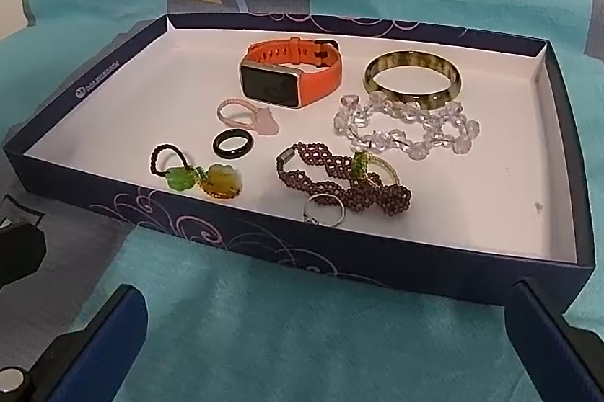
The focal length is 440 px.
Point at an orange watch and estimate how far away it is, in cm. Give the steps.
Pixel: (267, 81)
Endpoints: (239, 72), (341, 72)
Apparent span = 341 - 239 = 102 px
Actual span ≈ 6.2 cm
Distance from the camera = focal length · actual span / apparent span = 440 · 6.2 / 102 = 26.7 cm
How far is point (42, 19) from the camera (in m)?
0.492
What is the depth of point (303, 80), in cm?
25.3
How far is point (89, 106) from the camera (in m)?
0.268
